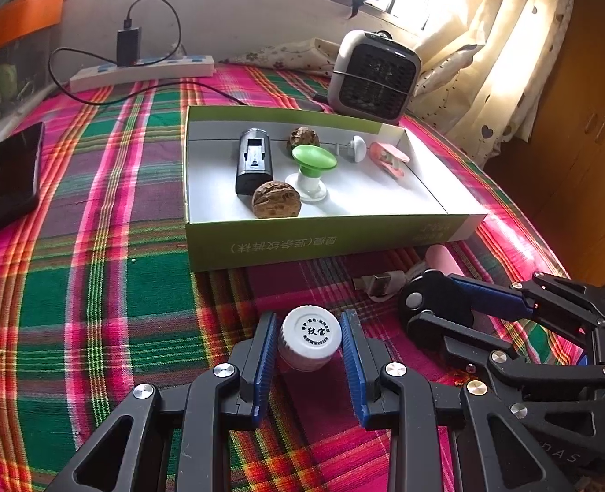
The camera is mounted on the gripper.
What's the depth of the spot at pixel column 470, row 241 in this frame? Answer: 23.1 cm
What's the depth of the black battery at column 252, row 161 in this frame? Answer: 18.0 cm
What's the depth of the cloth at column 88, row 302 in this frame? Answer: 10.7 cm
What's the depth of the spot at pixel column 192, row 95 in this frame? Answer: 29.1 cm
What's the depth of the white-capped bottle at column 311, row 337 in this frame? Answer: 10.9 cm
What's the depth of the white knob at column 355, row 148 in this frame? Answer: 24.2 cm
